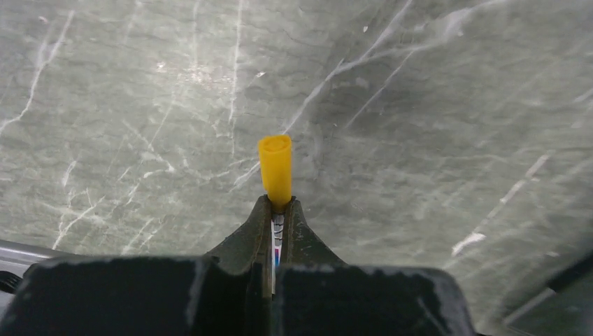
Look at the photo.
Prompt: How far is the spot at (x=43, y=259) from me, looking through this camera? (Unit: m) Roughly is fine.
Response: 0.26 m

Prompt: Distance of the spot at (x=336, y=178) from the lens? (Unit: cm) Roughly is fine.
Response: 22 cm

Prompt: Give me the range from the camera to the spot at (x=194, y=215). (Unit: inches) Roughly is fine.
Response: 9 in

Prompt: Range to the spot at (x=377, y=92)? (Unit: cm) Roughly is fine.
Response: 18 cm

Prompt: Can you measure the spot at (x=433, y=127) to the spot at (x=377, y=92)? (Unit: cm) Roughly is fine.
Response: 5 cm

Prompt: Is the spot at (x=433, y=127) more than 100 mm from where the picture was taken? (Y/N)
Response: Y

